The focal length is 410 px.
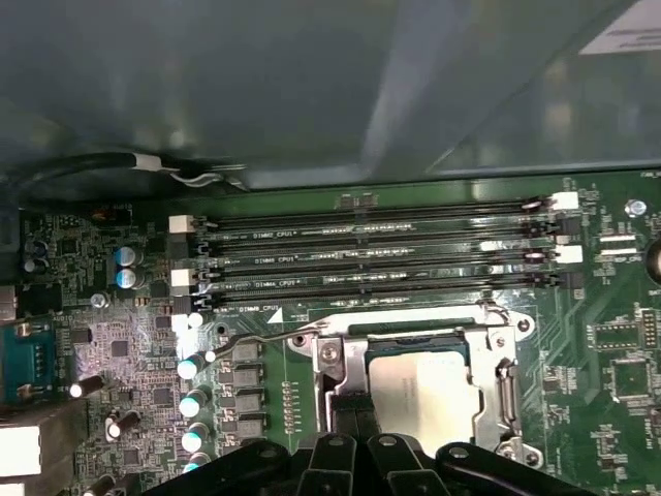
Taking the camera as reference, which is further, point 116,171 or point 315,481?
point 116,171

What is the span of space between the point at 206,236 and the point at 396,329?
3.38 inches

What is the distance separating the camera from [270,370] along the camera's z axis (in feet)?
0.558

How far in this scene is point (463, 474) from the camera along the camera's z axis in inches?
3.97

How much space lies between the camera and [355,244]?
170 millimetres

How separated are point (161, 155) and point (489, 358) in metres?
0.143

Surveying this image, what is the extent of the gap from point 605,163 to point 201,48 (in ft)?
0.546

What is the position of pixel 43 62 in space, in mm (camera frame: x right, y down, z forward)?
(-49, -33, 70)

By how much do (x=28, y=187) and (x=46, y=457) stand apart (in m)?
0.098

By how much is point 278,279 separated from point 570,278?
4.48 inches

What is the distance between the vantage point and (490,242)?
170 millimetres

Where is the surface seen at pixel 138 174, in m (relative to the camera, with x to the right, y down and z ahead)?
(-0.064, -0.026, 0.138)

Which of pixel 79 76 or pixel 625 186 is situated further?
pixel 625 186

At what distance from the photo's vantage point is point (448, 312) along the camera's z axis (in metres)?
0.169

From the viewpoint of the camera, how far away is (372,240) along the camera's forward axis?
0.170m

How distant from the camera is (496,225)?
0.558 ft

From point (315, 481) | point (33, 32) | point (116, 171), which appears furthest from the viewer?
point (116, 171)

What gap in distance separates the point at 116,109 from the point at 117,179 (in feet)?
0.182

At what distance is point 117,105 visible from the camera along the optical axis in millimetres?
90

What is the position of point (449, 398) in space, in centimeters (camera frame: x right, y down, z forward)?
(4.8, 5.8, 16.3)

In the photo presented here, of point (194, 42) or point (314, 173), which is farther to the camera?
point (314, 173)

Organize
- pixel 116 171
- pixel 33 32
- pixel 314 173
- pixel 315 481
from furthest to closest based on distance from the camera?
pixel 314 173
pixel 116 171
pixel 315 481
pixel 33 32

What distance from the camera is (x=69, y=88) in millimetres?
79
